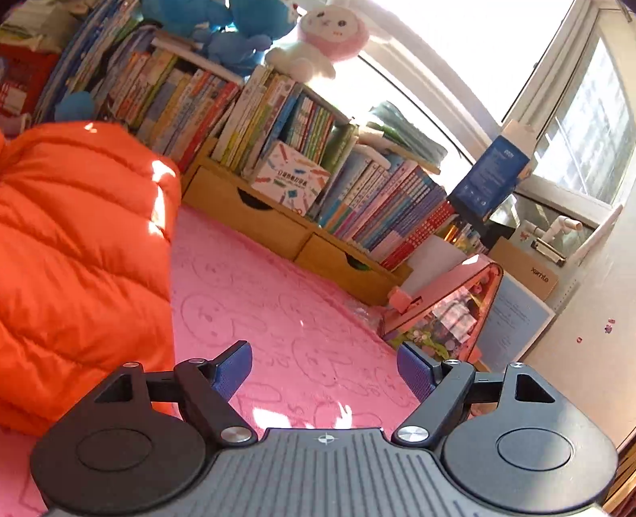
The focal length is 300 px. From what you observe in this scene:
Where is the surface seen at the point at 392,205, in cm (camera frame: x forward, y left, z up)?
(62.0, -15.8, 11.4)

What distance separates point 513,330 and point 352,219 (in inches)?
16.19

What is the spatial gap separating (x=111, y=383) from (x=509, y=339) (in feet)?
2.134

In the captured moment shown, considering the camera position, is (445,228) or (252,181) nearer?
(252,181)

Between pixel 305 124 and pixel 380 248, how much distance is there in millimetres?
309

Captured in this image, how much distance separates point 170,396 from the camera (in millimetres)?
74

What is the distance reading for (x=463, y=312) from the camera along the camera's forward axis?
0.486m

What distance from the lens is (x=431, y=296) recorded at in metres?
0.517

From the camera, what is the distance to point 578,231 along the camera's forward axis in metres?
0.498

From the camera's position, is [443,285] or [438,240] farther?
[438,240]

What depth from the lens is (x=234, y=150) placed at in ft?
1.749

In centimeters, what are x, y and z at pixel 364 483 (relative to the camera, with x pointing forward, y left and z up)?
(3.8, -0.7, -3.6)

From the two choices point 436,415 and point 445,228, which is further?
point 445,228

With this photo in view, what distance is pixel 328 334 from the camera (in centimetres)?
41.4

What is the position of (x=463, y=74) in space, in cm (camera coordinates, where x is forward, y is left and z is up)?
(67.6, -41.5, 54.3)

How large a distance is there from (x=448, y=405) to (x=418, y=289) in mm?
573

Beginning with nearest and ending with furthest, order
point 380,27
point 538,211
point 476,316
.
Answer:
point 476,316
point 380,27
point 538,211

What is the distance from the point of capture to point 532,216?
2.241 ft

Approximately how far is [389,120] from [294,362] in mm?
543

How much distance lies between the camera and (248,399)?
217 mm

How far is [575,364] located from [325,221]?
581 mm

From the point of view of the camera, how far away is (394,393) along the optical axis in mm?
371

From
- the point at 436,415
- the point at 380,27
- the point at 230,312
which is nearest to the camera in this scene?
the point at 436,415
